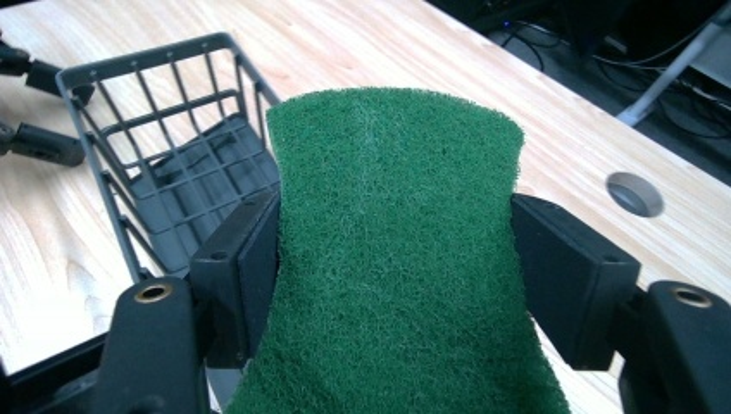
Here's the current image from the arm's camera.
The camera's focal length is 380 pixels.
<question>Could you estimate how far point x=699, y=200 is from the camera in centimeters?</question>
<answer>33.1 cm</answer>
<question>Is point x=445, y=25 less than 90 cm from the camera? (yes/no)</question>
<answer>yes</answer>
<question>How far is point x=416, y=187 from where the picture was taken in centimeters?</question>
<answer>9.2 cm</answer>
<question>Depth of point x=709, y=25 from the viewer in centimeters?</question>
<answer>115.5 cm</answer>
